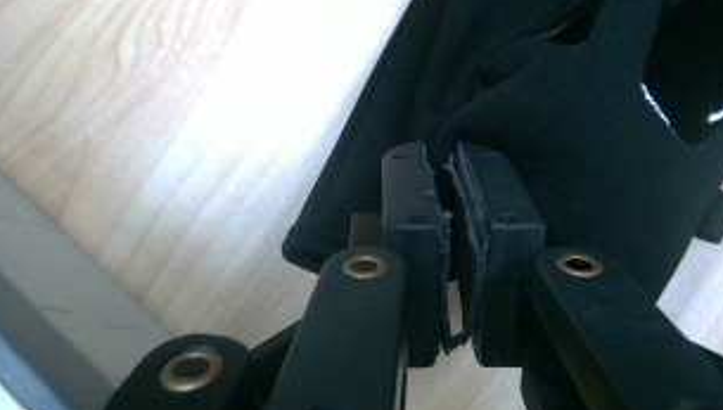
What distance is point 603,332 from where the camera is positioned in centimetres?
5.9

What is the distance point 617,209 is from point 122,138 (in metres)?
0.16

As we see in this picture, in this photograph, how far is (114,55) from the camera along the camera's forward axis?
0.19m

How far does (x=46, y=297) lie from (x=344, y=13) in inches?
5.17

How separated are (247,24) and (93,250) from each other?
0.308ft

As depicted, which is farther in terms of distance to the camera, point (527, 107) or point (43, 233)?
point (43, 233)

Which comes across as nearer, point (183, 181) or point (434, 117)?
point (434, 117)

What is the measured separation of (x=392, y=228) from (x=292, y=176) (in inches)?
3.89

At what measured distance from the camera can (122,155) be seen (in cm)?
18.3

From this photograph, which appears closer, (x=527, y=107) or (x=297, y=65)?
(x=527, y=107)

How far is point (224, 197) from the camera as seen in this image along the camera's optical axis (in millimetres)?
176

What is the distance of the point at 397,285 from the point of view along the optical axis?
72mm

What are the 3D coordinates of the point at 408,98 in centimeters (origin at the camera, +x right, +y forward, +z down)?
(1.4, 14.8, -3.1)

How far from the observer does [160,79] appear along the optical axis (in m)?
0.19

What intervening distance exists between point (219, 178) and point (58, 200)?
2.15 inches

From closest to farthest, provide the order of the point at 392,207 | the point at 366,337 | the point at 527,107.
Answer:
the point at 366,337 → the point at 392,207 → the point at 527,107

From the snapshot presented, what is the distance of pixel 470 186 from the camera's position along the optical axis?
0.310 ft

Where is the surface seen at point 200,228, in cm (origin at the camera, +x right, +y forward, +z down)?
(-5.3, 17.5, 0.8)

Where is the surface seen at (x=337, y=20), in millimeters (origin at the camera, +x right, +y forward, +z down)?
(-8, 188, -67)

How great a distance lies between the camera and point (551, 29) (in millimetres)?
121

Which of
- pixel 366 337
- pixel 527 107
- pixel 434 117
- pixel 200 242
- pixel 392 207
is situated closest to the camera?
pixel 366 337

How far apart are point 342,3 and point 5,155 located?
129 millimetres

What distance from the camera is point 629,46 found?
0.12 meters
